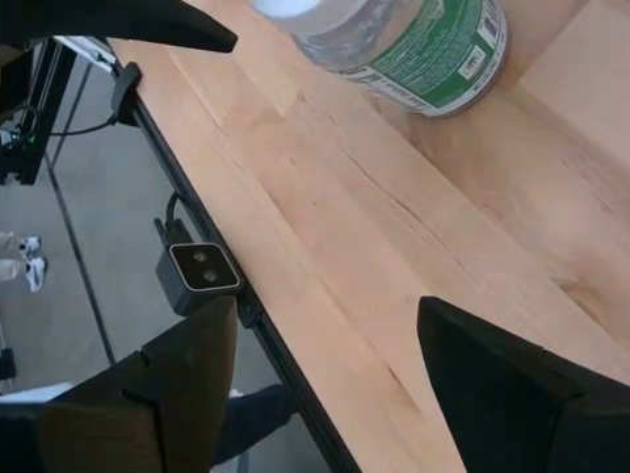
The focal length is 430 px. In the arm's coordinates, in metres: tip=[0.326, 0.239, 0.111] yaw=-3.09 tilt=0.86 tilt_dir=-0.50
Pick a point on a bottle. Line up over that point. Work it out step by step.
Bottle: at (414, 47)
Going straight down, the gripper lands at: (501, 288)
Gap right in the image ≈ -0.003 m
Gap up in the image ≈ 0.088 m
Image right, in the arm's axes = (cos(yaw), sin(yaw)) = (cos(-3.09), sin(-3.09)) = (-0.999, -0.052)
Image up, in the arm's axes = (-sin(yaw), cos(yaw)) = (0.052, -0.999)
Move = gap right * image right + gap up * image up = -0.003 * (-0.999, -0.052) + 0.088 * (0.052, -0.999) = (0.008, -0.088) m
Target = tip + move = (0.326, 0.239) + (0.008, -0.088) = (0.334, 0.151) m
Length of the move = sqrt(0.008^2 + (-0.088)^2) = 0.088 m
Already lined up (within 0.02 m)? 0.088 >= 0.02, so no
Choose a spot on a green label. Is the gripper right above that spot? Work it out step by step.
Green label: at (433, 71)
Going straight down, the gripper lands at: (501, 288)
Gap right in the image ≈ -0.006 m
Gap up in the image ≈ 0.086 m
Image right, in the arm's axes = (cos(yaw), sin(yaw)) = (cos(-3.09), sin(-3.09)) = (-0.999, -0.052)
Image up, in the arm's axes = (-sin(yaw), cos(yaw)) = (0.052, -0.999)
Move = gap right * image right + gap up * image up = -0.006 * (-0.999, -0.052) + 0.086 * (0.052, -0.999) = (0.010, -0.086) m
Target = tip + move = (0.326, 0.239) + (0.010, -0.086) = (0.336, 0.153) m
Length of the move = sqrt(0.010^2 + (-0.086)^2) = 0.087 m
Lined up (within 0.02 m)? 0.087 >= 0.02, so no
